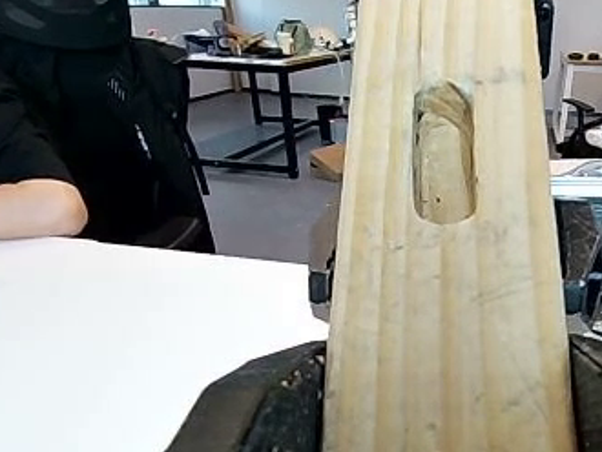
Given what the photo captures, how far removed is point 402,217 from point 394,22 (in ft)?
0.14

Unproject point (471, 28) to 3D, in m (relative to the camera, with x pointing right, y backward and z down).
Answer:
(0.034, -0.111, -0.039)

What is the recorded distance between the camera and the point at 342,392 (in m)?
0.08

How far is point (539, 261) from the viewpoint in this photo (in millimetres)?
85

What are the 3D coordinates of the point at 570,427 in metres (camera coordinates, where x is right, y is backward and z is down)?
(0.039, -0.072, 0.029)

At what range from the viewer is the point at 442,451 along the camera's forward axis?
7.5 centimetres

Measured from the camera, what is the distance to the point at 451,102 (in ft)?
0.35

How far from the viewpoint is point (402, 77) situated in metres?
0.11

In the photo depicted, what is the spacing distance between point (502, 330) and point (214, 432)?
44mm

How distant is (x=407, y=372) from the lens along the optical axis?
0.08 metres

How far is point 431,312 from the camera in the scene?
8.6 centimetres

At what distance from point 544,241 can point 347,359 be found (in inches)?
1.50

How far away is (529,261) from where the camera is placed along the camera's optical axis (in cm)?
8.5

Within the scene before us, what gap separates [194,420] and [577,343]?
57mm

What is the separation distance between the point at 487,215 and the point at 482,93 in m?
0.03

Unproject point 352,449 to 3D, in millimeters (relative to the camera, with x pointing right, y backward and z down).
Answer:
(7, -78, 33)

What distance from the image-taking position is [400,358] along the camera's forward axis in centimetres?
8.3
